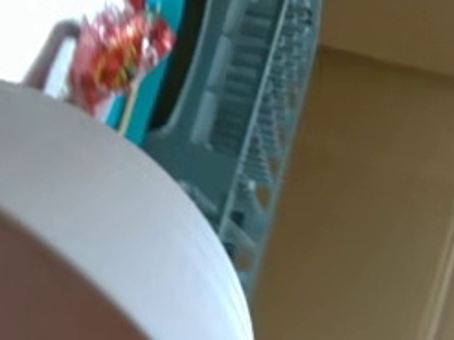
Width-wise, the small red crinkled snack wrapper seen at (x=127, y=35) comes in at forty-seven millimetres.
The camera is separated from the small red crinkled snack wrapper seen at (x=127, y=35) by three hundred seventy-three millimetres.
